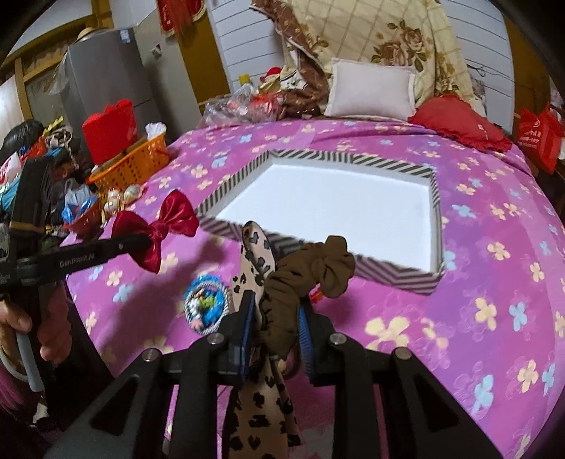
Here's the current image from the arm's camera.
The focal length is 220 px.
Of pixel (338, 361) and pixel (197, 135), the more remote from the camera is pixel (197, 135).
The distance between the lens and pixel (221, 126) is 868 millimeters.
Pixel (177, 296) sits 244 millimeters from the camera.
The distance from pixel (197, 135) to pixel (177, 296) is 828 millimeters.
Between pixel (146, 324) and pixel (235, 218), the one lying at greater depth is pixel (235, 218).
